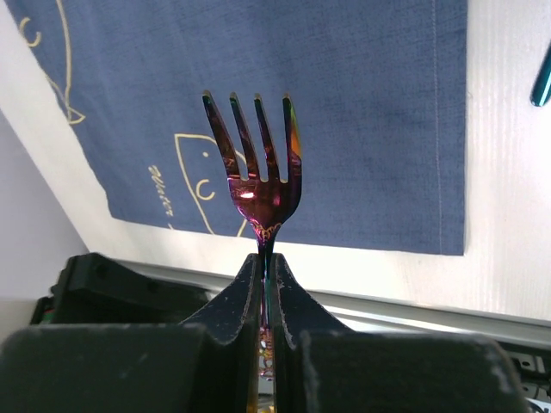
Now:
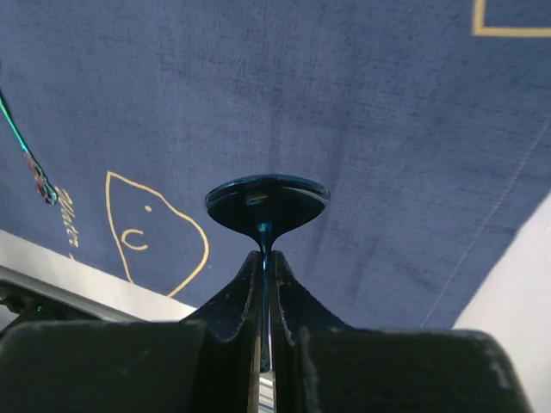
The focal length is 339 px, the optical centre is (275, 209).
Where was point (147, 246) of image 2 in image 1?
[214, 192]
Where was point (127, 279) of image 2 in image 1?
[209, 231]
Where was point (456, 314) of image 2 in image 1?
[461, 145]
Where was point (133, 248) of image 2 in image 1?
[205, 199]
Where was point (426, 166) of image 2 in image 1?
[366, 9]
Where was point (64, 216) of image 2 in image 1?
[158, 191]
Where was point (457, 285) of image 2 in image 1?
[446, 111]
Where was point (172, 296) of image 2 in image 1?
[241, 234]
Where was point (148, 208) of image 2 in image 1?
[205, 154]
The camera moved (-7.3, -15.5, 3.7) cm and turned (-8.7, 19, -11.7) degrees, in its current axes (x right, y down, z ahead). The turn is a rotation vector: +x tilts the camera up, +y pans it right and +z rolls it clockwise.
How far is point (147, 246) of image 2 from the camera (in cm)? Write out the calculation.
In image 1: (214, 192)
Lens distortion: small
Without the rotation = (214, 192) rotated by (8.7, -19, 11.7) degrees = (95, 107)
Parallax in y = 107 − 246 = -139 px
Pixels from centre = 107 − 209 = -102 px
Depth = (focal length × move down − pixels from centre × move ahead) ÷ parallax = (339 × (-15.5) − (-102) × 3.7) ÷ (-139) = (-5254.5 − (-377.4)) ÷ (-139) = -4877.1 ÷ (-139) = 35.1 cm
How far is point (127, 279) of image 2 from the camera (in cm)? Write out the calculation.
In image 1: (209, 231)
Lens distortion: small
Without the rotation = (209, 231) rotated by (8.7, -19, 11.7) degrees = (81, 150)
Parallax in y = 150 − 279 = -129 px
Pixels from centre = 150 − 209 = -59 px
Depth = (focal length × move down − pixels from centre × move ahead) ÷ parallax = (339 × (-15.5) − (-59) × 3.7) ÷ (-129) = (-5254.5 − (-218.3)) ÷ (-129) = -5036.2 ÷ (-129) = 39.0 cm
